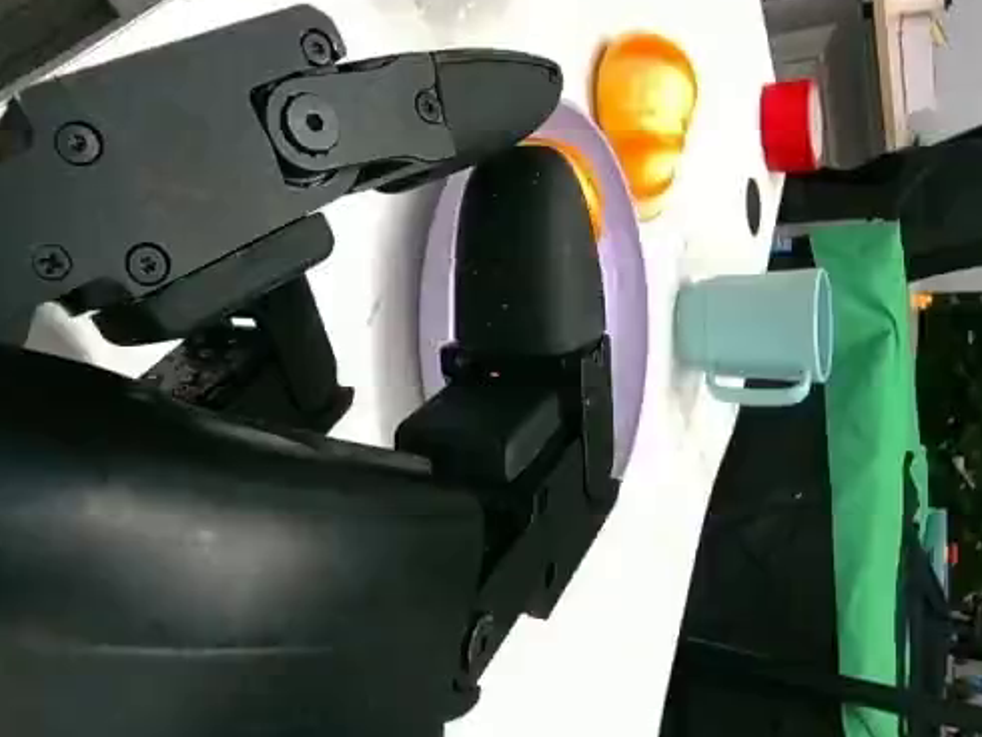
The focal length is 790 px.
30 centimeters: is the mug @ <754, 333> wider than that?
No
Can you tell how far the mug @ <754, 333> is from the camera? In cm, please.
52.1 centimeters from the camera.
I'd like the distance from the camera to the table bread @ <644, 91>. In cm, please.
The table bread @ <644, 91> sits about 42.2 centimeters away.
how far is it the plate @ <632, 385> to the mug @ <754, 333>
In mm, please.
~154 millimeters
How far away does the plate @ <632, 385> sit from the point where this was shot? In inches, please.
Maybe 16.0 inches.
